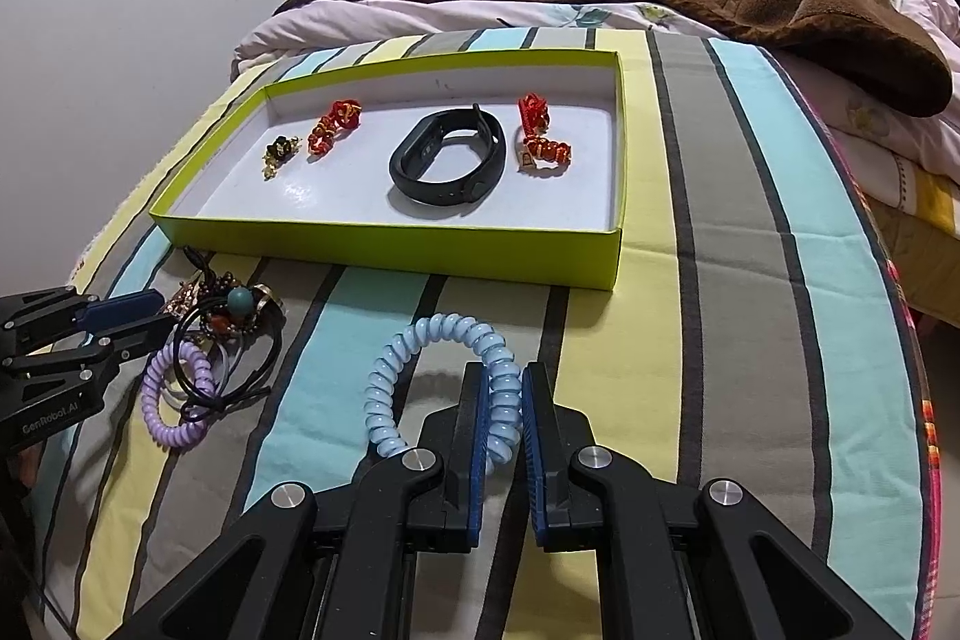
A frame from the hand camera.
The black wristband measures 5.8 cm across.
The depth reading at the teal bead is 15.9 cm.
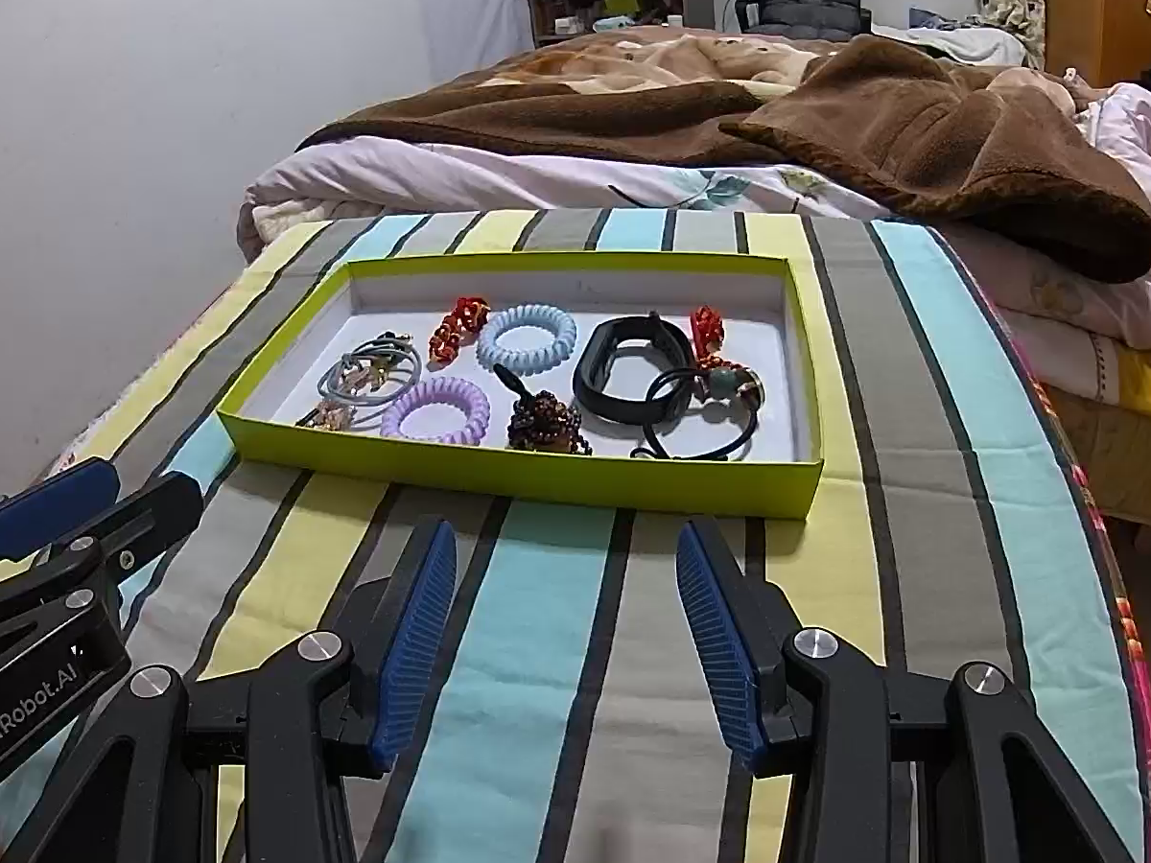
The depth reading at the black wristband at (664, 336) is 28.8 cm.
